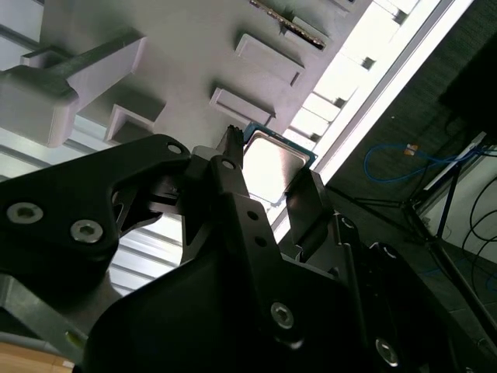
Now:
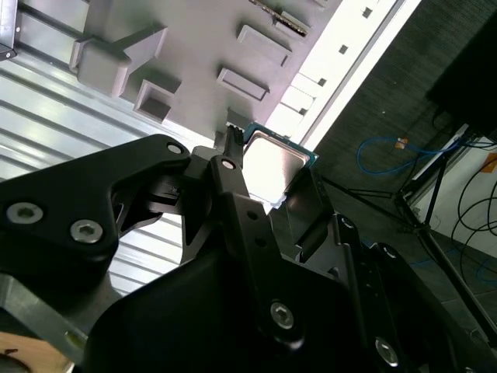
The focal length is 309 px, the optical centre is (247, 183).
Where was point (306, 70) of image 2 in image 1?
[321, 89]
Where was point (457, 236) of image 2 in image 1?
[468, 247]
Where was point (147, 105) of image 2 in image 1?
[123, 133]
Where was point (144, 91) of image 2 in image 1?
[116, 118]
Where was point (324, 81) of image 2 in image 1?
[342, 101]
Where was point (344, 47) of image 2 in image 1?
[369, 61]
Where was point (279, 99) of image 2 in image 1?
[288, 124]
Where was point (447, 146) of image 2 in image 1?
[462, 155]
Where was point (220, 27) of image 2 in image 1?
[213, 36]
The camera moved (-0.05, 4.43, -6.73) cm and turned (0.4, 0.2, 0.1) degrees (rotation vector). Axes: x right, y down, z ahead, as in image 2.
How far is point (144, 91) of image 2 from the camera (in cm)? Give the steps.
Match in image 1: (116, 118)
Lens distortion: small
With the camera's turn undone = (116, 118) rotated by (-0.4, -0.2, -0.1) degrees = (115, 120)
Disparity in x = 115 - 144 = -29 px
Pixels from centre = 115 - 247 = -132 px
Depth = (focal length * move right - pixels from centre * move ahead) / disparity = (309 * (-0.05) - (-132) * (-6.73)) / (-29) = (-15.45 - 888.36) / (-29) = -903.81 / (-29) = 31.2 cm
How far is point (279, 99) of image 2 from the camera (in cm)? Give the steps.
Match in image 1: (288, 124)
Lens distortion: small
With the camera's turn undone = (288, 124) rotated by (-0.4, -0.2, -0.1) degrees = (287, 126)
Disparity in y = 126 - 99 = 27 px
Pixels from centre = 126 - 183 = -57 px
Depth = (focal length * move down - pixels from centre * move ahead) / disparity = (309 * 4.43 - (-57) * (-6.73)) / 27 = (1368.87 - 383.61) / 27 = 985.26 / 27 = 36.5 cm
